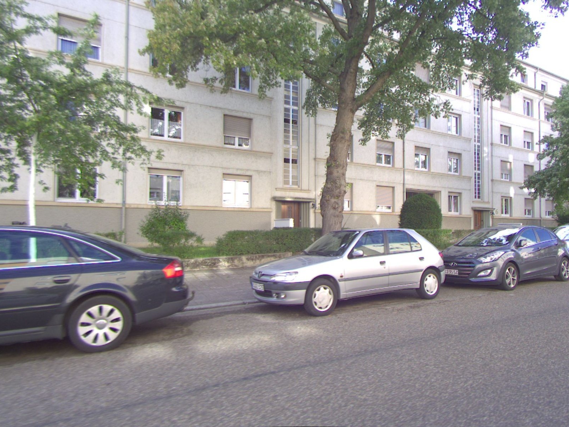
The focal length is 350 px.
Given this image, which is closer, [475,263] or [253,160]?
[475,263]

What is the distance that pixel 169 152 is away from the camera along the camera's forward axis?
17.4 metres

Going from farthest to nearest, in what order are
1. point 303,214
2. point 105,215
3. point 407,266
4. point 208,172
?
point 303,214 > point 208,172 > point 105,215 > point 407,266

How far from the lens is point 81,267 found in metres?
4.14

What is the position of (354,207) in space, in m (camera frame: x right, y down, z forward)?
(4.48, -0.34, 22.18)

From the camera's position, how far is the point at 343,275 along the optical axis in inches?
229

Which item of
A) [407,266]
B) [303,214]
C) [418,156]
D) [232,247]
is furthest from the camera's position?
[418,156]

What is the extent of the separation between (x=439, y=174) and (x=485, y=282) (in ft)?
64.1

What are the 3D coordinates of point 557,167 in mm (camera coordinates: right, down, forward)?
(17465, -2831, 21271)

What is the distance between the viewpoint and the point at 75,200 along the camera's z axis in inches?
615

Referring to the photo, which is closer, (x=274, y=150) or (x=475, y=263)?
(x=475, y=263)

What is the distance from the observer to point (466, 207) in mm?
27240

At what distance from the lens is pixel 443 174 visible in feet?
85.6

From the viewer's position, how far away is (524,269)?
7.95 m

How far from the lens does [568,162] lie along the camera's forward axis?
20006 millimetres

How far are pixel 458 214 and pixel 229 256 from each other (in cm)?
2197

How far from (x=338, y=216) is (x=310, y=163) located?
31.8 ft

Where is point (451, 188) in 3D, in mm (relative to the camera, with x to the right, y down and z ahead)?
(13029, -1849, 26552)

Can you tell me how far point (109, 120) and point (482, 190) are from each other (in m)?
28.9

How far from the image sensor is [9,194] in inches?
580

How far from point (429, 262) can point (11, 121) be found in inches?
381

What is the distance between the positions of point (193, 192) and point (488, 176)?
2460 cm

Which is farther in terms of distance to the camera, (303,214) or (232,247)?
(303,214)
